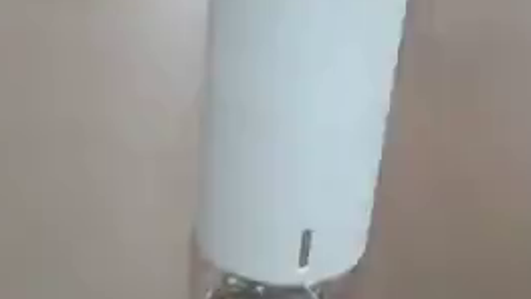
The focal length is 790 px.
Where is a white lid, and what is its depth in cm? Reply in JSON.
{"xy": [303, 100], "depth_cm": 23.4}
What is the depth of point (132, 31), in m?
0.648
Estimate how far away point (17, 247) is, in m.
0.367
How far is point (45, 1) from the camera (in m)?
0.689
